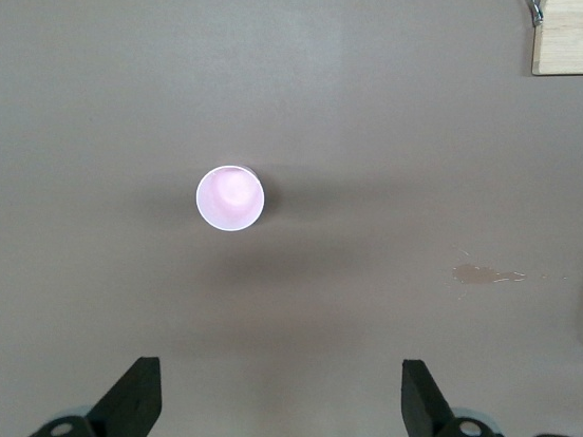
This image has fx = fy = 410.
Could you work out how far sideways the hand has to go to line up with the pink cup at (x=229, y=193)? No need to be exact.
10 centimetres left
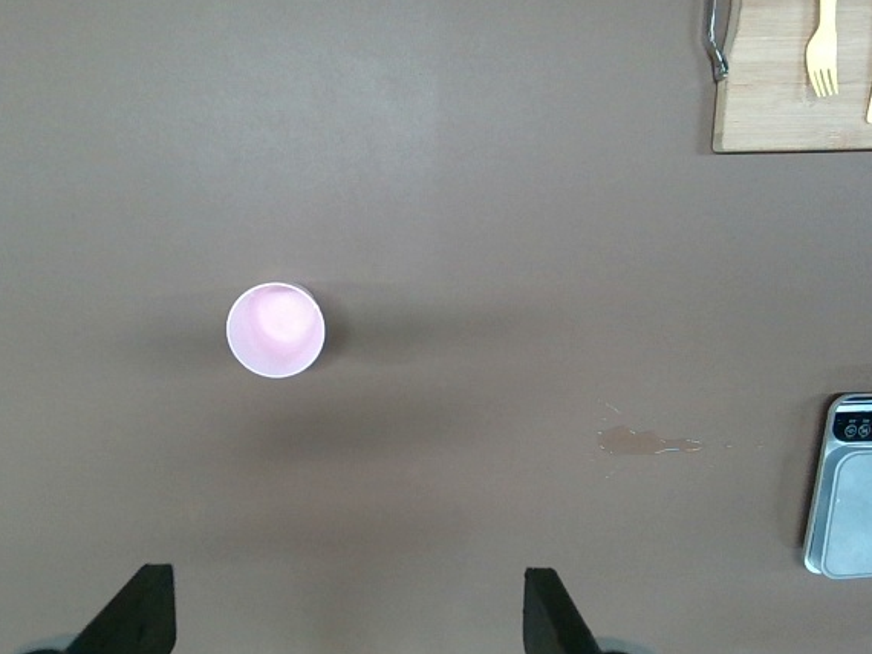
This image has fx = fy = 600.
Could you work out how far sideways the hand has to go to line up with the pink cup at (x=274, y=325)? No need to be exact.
10 centimetres left
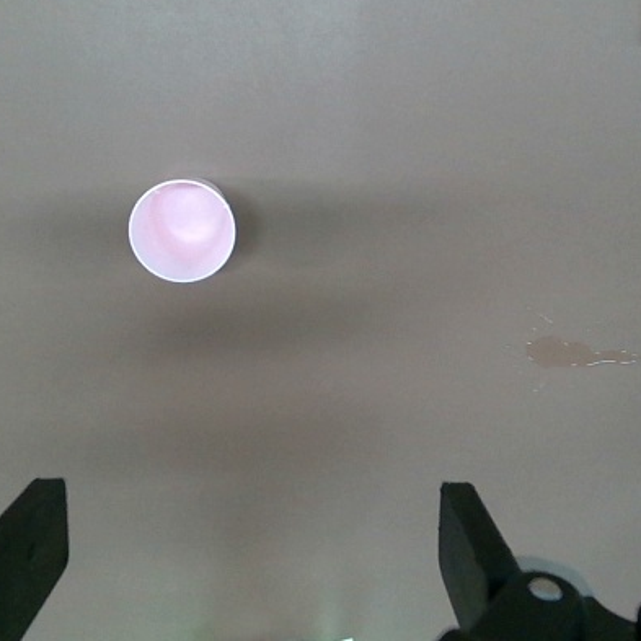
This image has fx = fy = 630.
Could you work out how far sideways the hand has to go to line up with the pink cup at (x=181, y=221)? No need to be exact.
9 centimetres left
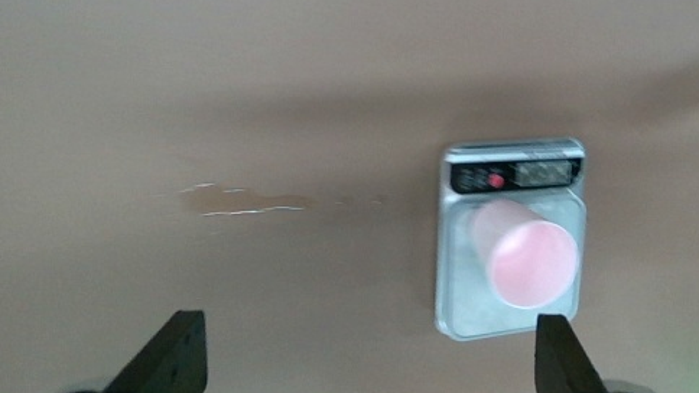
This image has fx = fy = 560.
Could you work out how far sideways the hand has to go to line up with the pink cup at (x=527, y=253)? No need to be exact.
11 centimetres right
